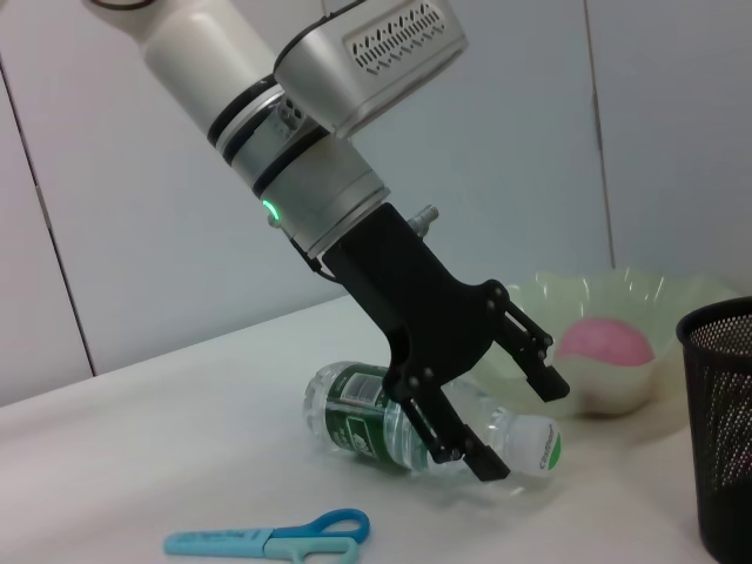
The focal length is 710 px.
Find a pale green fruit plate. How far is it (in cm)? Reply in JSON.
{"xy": [658, 295], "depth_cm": 57.4}
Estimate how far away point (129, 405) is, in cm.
67.3
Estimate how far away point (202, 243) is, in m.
0.865
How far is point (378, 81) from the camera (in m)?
0.279
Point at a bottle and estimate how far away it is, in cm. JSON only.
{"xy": [388, 424], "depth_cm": 42.8}
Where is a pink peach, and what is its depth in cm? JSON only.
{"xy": [605, 343], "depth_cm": 45.2}
